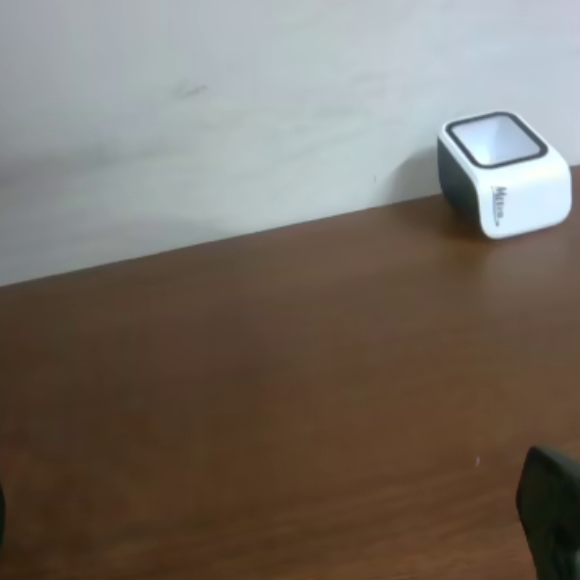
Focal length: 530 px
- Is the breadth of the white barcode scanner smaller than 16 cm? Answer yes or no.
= Yes.
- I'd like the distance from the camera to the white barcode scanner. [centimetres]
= 48.3
